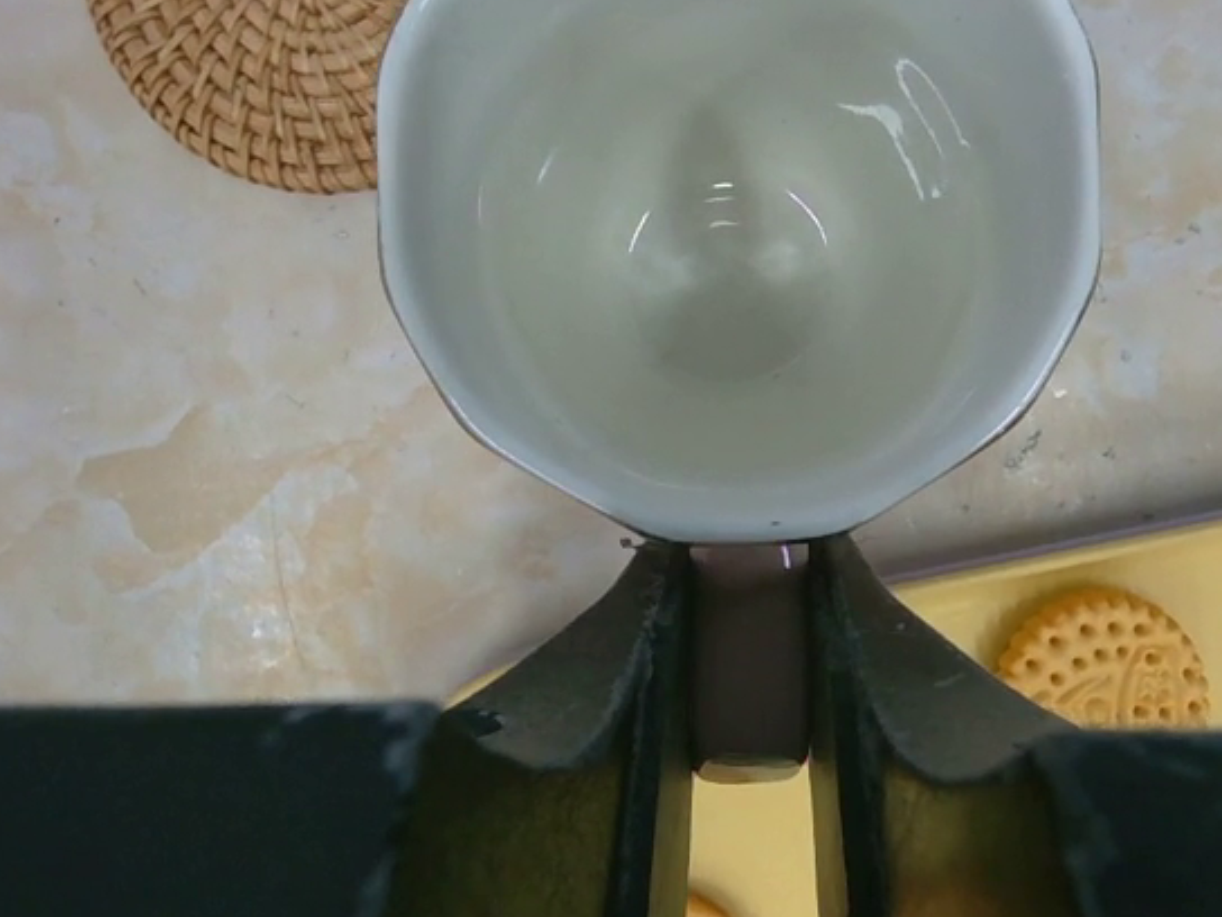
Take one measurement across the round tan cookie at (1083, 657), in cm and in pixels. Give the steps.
True span: about 4.3 cm
Edge pixels: (1000, 657), (1198, 657)
Span in the image = 1198 - 1000 = 198 px
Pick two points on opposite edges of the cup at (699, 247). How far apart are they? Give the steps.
True span: about 8.1 cm
Edge pixels: (382, 247), (1099, 247)
Span in the image = 1099 - 382 = 717 px
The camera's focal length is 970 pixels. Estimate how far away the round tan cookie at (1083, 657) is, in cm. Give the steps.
Depth = focal length * true span / span in the image = 970 * 4.3 / 198 = 21.1 cm
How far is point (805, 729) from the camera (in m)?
0.118
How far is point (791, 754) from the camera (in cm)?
11.7
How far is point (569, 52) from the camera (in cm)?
12.1
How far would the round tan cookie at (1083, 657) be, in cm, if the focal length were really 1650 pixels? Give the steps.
Depth = focal length * true span / span in the image = 1650 * 4.3 / 198 = 35.8 cm
